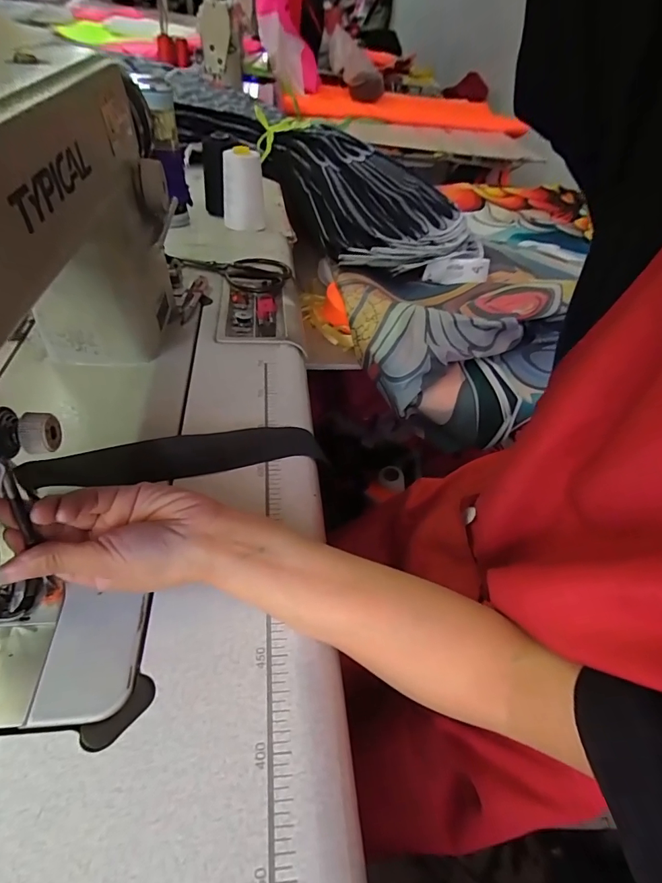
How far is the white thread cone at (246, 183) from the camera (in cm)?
69.6
